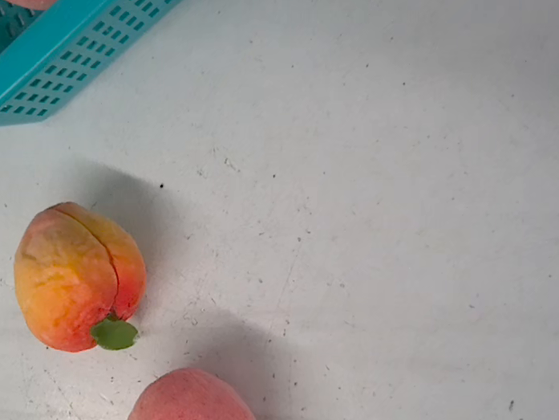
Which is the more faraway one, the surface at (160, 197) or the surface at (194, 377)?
surface at (160, 197)
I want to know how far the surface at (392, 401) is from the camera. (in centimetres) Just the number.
27.9
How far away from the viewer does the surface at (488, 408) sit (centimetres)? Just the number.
27.2
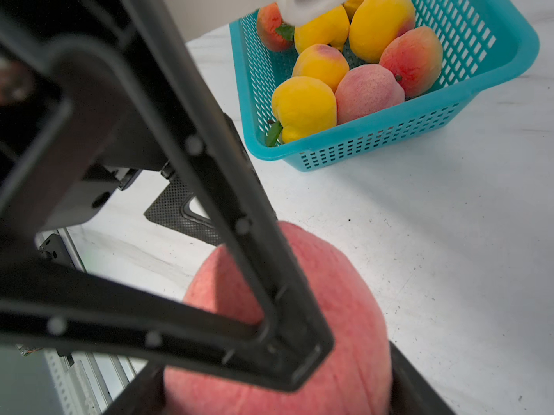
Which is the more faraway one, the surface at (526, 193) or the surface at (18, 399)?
surface at (18, 399)
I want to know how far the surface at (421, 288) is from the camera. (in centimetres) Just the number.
27.0
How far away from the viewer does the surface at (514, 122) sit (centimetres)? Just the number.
29.7
